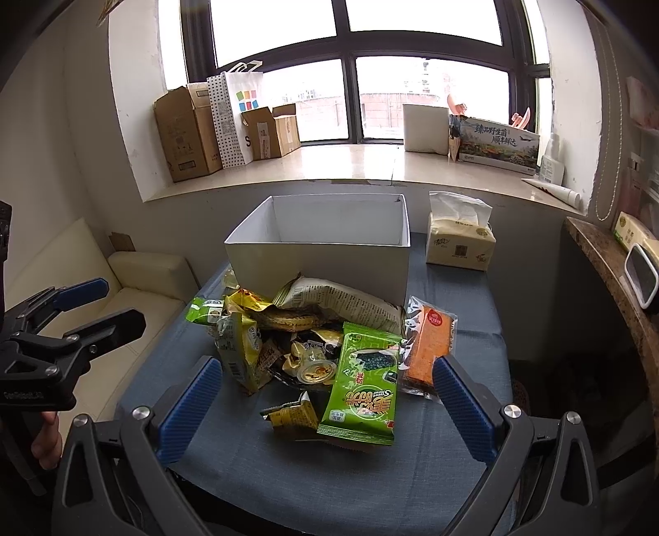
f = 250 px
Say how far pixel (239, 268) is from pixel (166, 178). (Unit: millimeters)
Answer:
Around 814 mm
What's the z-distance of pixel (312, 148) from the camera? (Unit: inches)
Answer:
Around 37.2 in
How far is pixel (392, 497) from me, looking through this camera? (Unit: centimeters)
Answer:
Around 18.8 cm
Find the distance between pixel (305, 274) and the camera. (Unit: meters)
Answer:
Around 0.390 m
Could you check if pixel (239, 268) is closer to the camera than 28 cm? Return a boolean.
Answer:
False
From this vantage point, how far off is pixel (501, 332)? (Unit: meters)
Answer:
Around 0.326 m
